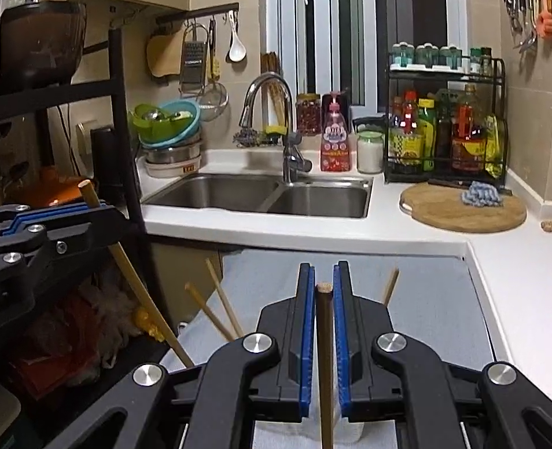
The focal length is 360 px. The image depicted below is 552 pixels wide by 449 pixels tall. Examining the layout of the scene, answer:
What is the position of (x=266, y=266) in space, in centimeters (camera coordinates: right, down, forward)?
(-2.1, 9.1, 76.8)

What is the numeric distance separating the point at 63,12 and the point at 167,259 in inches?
26.95

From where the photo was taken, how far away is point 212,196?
1.36 meters

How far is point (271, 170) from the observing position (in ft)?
4.37

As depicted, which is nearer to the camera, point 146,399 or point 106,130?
point 146,399

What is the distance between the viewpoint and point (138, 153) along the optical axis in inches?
52.11

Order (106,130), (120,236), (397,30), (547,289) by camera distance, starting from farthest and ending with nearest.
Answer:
(397,30), (106,130), (547,289), (120,236)

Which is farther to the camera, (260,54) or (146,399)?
(260,54)

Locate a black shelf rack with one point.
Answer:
[4, 106]

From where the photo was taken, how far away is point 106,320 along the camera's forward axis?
91.9 centimetres

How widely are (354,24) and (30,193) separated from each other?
1.22 metres

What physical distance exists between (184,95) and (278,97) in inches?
15.45

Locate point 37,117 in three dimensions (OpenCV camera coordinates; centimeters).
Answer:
(-74.9, -29.9, 88.0)

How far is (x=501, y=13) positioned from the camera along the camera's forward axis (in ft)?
2.83

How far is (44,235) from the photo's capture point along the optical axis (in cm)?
11.8

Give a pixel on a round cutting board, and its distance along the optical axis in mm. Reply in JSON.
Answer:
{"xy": [462, 205], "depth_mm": 817}

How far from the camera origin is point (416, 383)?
0.06 meters

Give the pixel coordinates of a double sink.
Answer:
[265,194]

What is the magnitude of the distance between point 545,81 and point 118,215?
930mm

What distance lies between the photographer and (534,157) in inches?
29.36
